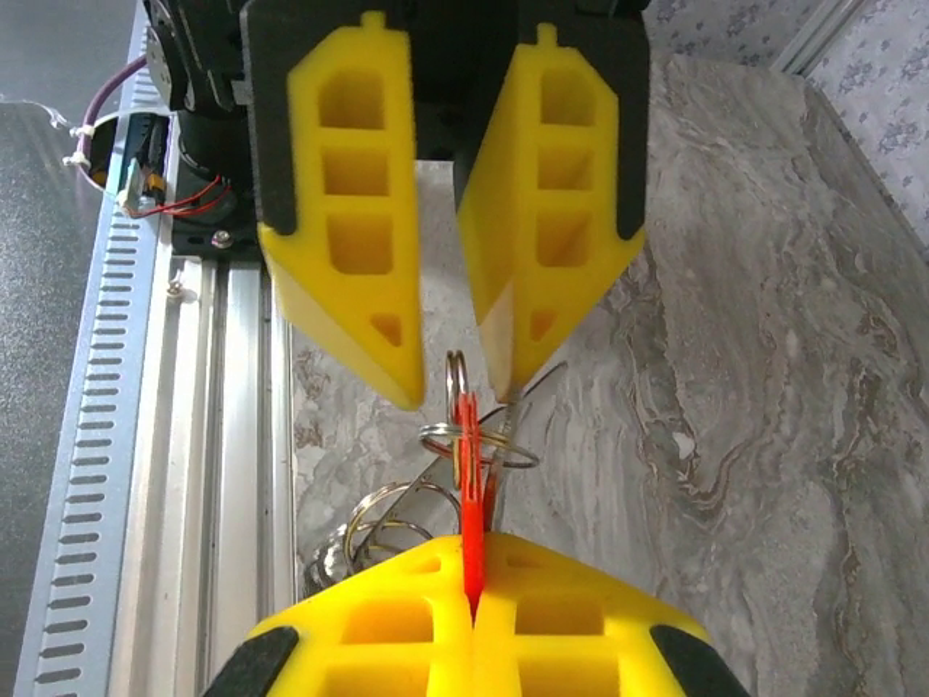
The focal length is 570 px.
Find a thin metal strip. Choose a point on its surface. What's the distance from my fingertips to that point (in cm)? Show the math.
Where the fingertips would meet: at (472, 563), depth ~ 9.3 cm
Thin metal strip: at (73, 609), depth ~ 29.0 cm
Ahead = object depth - fingertip depth = 29.0 - 9.3 = 19.7 cm
Right of the fingertips ~ -20.4 cm
Down from the fingertips ~ 9.9 cm
Distance = sqrt(ahead**2 + right**2 + down**2) = sqrt(19.7**2 + (-20.4)**2 + 9.9**2) = 30.0 cm
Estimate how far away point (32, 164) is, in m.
0.408
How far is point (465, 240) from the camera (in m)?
0.141
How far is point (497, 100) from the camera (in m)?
0.113
